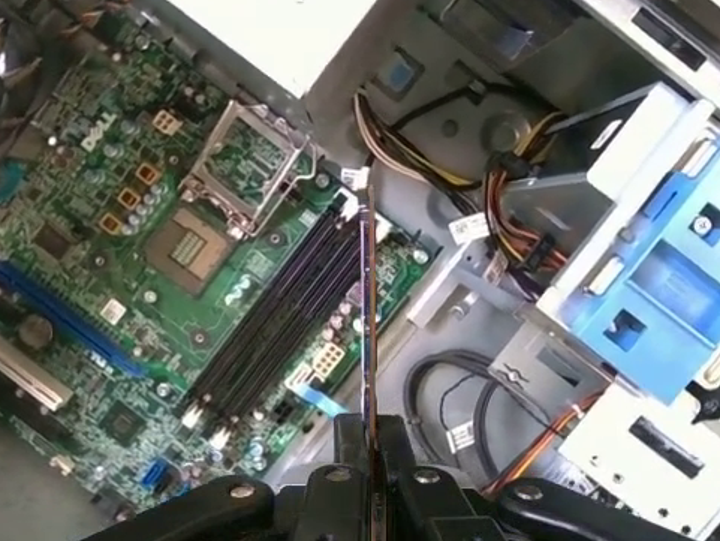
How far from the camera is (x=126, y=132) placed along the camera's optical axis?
32.9 cm

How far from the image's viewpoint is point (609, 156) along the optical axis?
20.2 cm

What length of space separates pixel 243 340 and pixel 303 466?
92mm

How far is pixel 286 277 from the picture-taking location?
1.120 ft

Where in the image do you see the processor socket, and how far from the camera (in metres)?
[192, 246], 0.344 metres

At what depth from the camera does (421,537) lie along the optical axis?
98 millimetres

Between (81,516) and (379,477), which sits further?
(81,516)

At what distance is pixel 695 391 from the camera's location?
0.687 ft

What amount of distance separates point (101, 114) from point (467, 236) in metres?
0.222

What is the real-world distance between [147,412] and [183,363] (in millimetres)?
38

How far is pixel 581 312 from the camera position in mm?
204

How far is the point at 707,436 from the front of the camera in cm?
21.1

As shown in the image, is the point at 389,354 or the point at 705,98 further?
the point at 389,354

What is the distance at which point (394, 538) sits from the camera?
11.8cm

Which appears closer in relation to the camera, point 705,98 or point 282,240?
point 705,98

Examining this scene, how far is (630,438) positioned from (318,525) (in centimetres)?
15.4

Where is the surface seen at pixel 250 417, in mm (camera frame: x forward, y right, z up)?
(354, -66, -88)

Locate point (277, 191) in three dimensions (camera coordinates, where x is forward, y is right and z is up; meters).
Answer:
(0.335, -0.047, 0.045)
